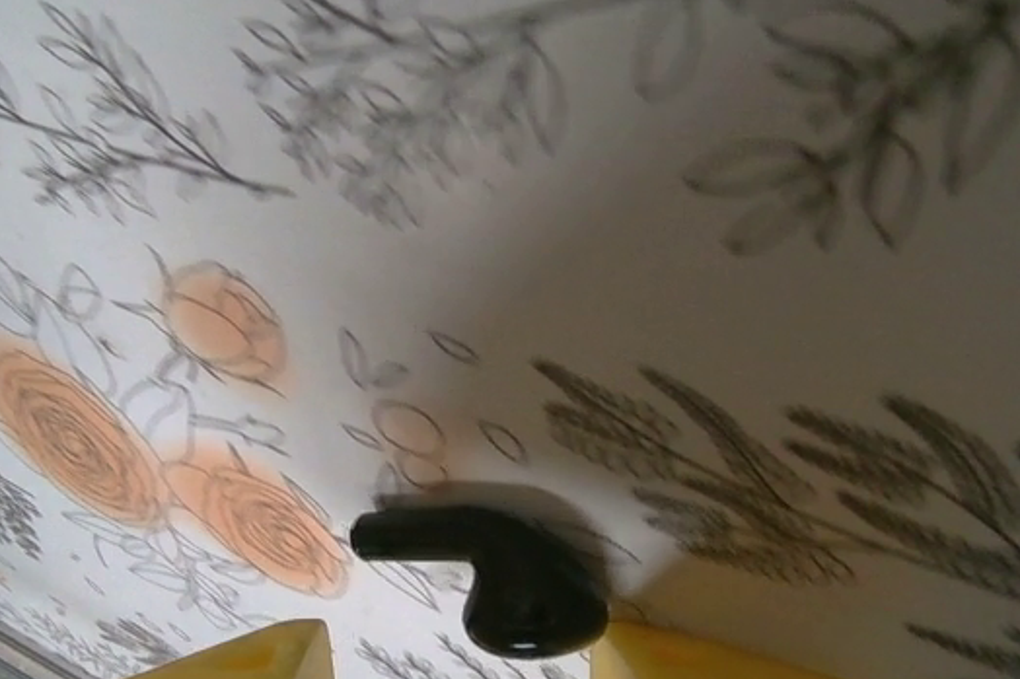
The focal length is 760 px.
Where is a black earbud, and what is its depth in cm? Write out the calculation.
Position in the image: (536, 604)
Endpoints: (407, 508), (586, 643)
Apparent size = √((586 - 407)² + (643 - 508)²) = 224 px
Physical size ≈ 2.6 cm
Depth = focal length × physical size / apparent size = 760 × 2.6 / 224 = 8.8 cm
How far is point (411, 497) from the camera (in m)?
0.093
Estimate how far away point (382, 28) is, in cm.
5.9
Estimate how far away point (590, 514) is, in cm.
8.0
